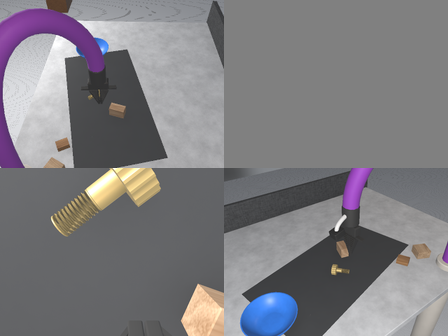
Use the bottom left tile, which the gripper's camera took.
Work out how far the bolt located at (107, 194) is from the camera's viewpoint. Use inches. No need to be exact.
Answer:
Around 5in.
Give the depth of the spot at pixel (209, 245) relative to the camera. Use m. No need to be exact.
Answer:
0.16m, roughly.
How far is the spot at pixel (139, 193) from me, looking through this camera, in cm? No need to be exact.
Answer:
Approximately 12cm.
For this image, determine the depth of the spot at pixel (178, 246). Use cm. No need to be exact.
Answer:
The depth is 16cm.
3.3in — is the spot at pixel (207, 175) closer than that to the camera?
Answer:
No.
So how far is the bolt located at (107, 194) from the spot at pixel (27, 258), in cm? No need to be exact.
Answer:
I'd say 8cm.
